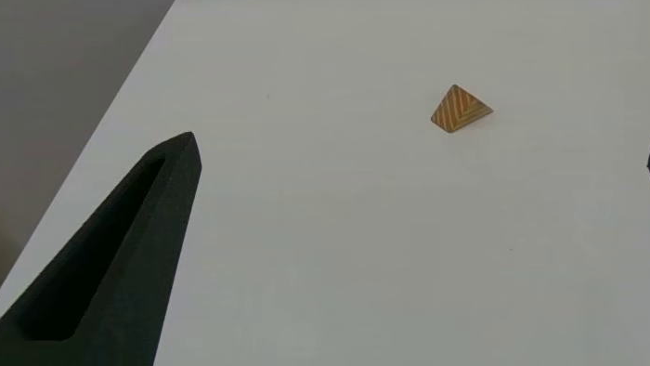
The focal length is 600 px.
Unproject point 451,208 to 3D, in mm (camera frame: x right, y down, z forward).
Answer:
(86, 17, 397)

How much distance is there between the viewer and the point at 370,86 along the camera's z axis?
0.519 metres

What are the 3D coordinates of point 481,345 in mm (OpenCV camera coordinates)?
(85, 88, 317)

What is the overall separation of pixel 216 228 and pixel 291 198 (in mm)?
54

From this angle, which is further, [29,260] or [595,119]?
[595,119]

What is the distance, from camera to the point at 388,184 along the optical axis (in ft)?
1.384

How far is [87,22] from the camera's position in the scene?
77.6 cm

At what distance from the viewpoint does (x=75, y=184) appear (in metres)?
0.460

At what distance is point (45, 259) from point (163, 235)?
0.336 m

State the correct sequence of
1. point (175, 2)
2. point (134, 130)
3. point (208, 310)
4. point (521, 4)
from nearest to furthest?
point (208, 310), point (134, 130), point (521, 4), point (175, 2)

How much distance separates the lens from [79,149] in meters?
0.917

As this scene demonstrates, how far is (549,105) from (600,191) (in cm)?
10.7

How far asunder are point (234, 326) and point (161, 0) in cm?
52.1

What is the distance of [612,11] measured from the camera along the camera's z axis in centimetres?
58.1

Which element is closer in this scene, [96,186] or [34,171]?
[96,186]

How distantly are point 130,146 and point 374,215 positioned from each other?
21.1 centimetres

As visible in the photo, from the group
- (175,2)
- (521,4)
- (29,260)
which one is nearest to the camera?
(29,260)

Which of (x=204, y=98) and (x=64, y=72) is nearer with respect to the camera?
(x=204, y=98)

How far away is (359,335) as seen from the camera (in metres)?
0.333

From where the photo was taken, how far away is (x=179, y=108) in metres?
0.522

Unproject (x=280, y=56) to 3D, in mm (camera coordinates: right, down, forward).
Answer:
(-40, -120, 574)

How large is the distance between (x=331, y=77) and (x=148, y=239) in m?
0.457

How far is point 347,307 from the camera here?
0.347 meters
